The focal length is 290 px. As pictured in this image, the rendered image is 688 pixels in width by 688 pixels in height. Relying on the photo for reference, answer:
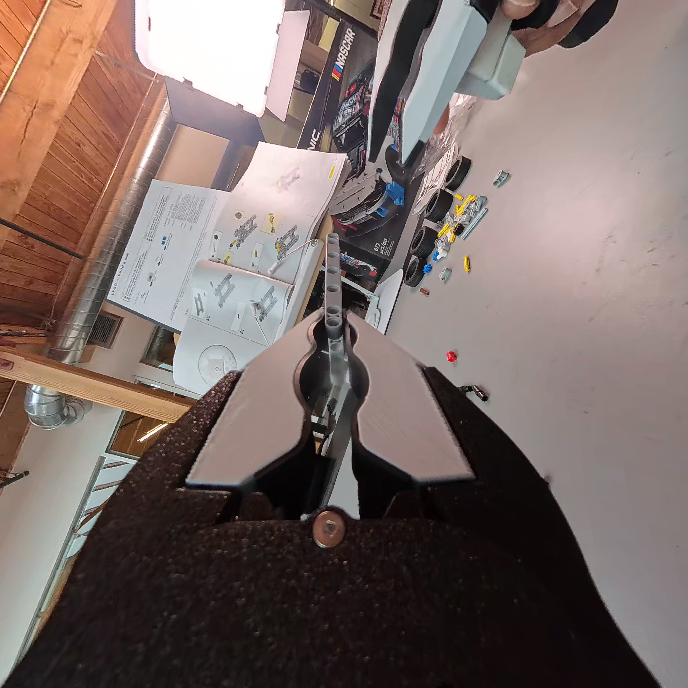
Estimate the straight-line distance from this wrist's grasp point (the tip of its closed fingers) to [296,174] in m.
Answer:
0.485

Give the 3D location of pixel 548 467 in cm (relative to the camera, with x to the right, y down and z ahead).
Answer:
(11.0, 6.7, 15.6)

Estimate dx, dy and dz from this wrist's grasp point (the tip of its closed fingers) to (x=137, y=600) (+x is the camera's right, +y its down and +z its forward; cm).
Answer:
(-3.1, 5.3, -10.9)

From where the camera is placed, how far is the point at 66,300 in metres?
3.339

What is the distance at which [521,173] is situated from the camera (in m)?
0.274

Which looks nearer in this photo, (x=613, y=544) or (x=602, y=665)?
(x=602, y=665)

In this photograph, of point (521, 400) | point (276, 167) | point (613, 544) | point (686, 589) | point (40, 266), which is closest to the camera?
point (686, 589)

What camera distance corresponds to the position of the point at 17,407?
3229mm

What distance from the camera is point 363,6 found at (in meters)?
3.291

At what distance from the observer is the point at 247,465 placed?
0.217 ft

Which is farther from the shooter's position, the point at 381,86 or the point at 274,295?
the point at 274,295

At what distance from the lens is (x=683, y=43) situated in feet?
0.542

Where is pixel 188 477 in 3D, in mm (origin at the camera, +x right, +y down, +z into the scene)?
(-34, 30, 64)

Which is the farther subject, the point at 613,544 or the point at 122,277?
the point at 122,277

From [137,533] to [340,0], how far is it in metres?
5.064

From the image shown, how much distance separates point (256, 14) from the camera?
53.7 cm

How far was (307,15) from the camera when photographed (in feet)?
1.777

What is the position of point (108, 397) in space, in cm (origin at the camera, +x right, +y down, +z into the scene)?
(-186.9, 42.6, 229.4)

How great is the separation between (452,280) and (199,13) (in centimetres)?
60.0

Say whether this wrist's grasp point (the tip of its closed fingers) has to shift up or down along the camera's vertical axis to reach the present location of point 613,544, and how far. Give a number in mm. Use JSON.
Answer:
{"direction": "down", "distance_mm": 97}

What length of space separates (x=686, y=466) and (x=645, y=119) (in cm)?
19.7

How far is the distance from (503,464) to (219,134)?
27.75 inches

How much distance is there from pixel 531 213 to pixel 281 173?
0.452 meters

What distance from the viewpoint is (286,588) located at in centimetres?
4.5

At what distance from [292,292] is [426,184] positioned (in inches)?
12.74

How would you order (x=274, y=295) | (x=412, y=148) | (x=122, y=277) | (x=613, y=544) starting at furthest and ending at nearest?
(x=122, y=277) → (x=274, y=295) → (x=412, y=148) → (x=613, y=544)

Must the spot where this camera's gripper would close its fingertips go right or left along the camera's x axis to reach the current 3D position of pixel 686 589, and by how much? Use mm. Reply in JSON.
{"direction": "right", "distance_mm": 116}
